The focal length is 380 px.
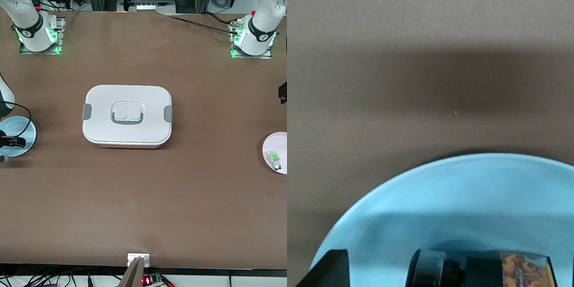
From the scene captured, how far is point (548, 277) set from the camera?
170 millimetres

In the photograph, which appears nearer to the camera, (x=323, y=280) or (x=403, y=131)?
(x=323, y=280)

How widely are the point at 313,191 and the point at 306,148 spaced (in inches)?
0.87

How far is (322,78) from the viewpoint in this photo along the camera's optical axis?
0.591ft

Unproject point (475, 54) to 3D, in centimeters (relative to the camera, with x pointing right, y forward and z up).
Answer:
(2.0, 16.8, 4.0)

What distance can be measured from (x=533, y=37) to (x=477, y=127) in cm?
4.8

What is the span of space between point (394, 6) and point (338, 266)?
0.108 m

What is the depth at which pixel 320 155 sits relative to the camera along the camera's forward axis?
191mm

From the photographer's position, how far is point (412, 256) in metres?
0.182

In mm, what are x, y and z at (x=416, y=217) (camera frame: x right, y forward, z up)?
(-6, 190, -36)

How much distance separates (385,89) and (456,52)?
3.6 centimetres

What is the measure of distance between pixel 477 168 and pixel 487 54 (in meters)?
0.052

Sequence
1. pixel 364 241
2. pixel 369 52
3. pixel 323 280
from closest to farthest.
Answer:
pixel 323 280, pixel 369 52, pixel 364 241

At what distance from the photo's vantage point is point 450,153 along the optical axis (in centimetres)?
18.3

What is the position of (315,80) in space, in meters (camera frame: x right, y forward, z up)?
(-0.051, 0.181, 0.029)

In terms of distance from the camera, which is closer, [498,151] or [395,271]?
[498,151]

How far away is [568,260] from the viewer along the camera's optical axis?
0.189m

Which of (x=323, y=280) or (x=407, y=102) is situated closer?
(x=323, y=280)

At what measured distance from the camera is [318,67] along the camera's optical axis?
17.9cm

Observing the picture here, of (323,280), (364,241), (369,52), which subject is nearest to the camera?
(323,280)

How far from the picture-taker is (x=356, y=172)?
19.2cm

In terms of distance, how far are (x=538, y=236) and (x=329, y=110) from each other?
0.117 m

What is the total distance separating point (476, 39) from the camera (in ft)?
0.544
